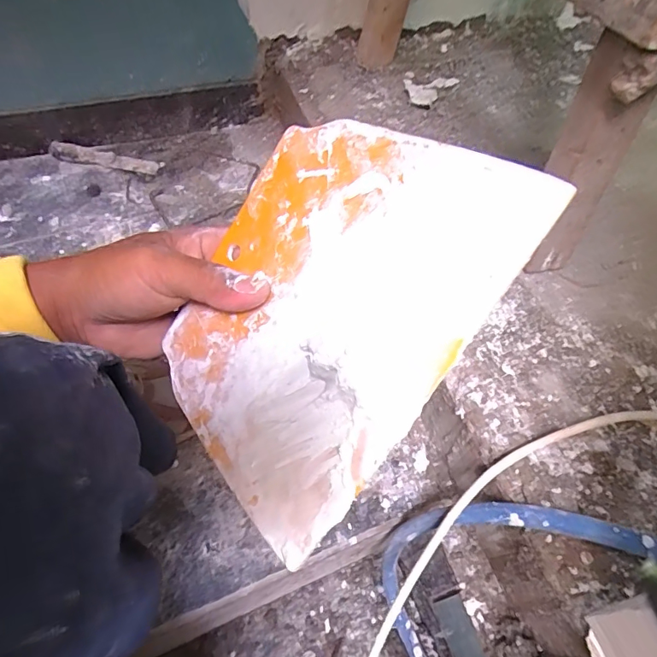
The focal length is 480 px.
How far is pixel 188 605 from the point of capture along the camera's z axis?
504 millimetres

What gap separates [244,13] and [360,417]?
3.097 ft

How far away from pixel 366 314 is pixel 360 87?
71.1cm

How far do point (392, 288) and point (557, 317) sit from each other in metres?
0.40

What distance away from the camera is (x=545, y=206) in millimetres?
198

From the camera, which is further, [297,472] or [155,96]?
[155,96]

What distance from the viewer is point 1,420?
0.15m

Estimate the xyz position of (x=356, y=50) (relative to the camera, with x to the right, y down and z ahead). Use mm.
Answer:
(51, -502, 862)

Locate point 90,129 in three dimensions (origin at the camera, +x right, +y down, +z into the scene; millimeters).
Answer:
(-437, -365, 875)

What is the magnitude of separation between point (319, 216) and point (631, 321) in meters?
0.48

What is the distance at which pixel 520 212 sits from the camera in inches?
7.99

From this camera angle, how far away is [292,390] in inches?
9.69

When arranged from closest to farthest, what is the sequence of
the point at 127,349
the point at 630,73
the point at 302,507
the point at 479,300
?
the point at 479,300 → the point at 302,507 → the point at 127,349 → the point at 630,73

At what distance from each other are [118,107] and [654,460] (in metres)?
0.97

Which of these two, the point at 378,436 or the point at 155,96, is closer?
the point at 378,436

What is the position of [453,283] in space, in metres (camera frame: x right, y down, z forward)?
(0.056, -0.020, 0.213)

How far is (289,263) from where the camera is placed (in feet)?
0.84

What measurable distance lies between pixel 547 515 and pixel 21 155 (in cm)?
100.1

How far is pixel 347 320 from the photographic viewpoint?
0.23m

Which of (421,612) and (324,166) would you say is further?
(421,612)

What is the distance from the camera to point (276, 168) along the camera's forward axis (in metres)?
0.27

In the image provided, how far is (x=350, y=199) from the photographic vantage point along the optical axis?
0.24 metres

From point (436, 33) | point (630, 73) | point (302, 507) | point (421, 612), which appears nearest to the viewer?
point (302, 507)
